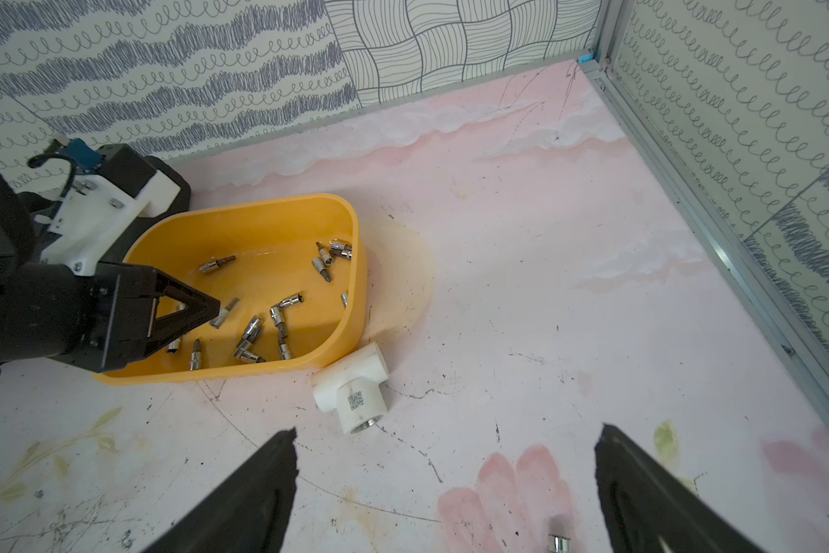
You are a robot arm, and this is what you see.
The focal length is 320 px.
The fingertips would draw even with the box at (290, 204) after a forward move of 258 mm.
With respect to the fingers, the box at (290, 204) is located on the left.
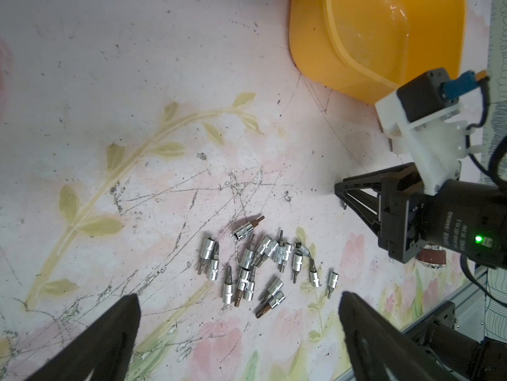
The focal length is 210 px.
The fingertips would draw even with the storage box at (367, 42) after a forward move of 273 mm.
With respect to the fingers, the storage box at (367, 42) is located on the right.
